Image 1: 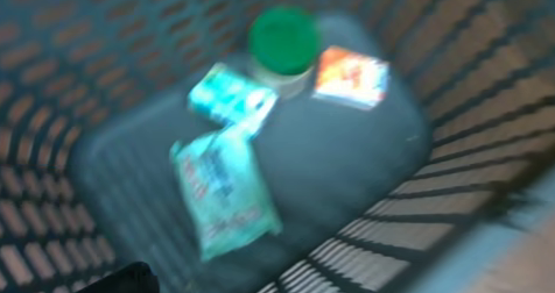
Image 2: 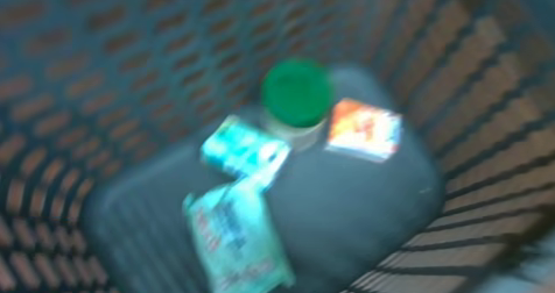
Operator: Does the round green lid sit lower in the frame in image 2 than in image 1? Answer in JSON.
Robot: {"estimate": "yes"}
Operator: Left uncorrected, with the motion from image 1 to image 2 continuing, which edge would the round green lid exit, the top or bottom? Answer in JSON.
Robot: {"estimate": "bottom"}
